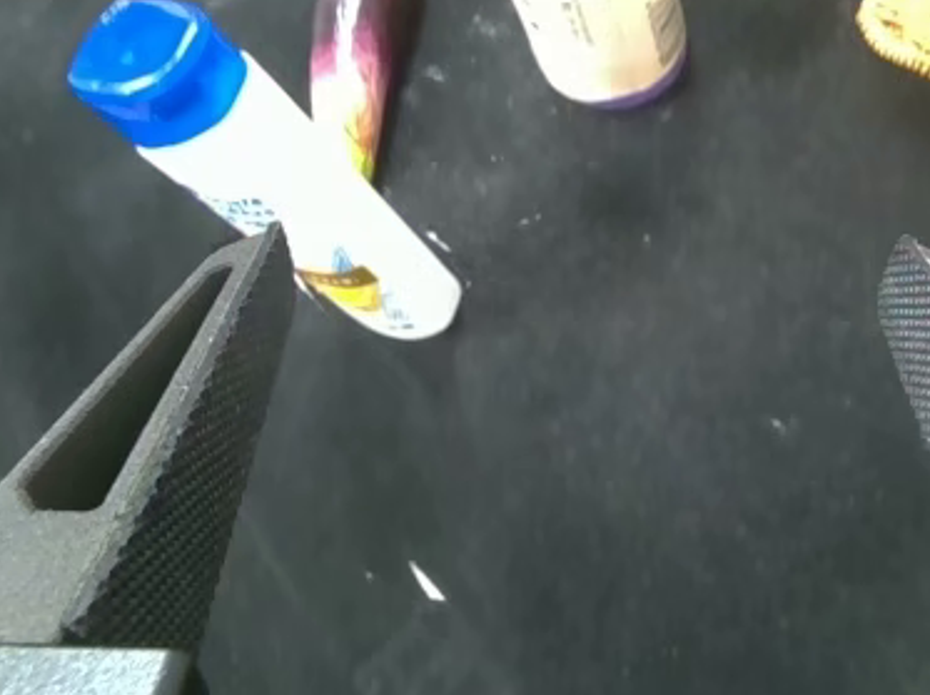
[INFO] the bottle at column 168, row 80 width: 4.1 cm
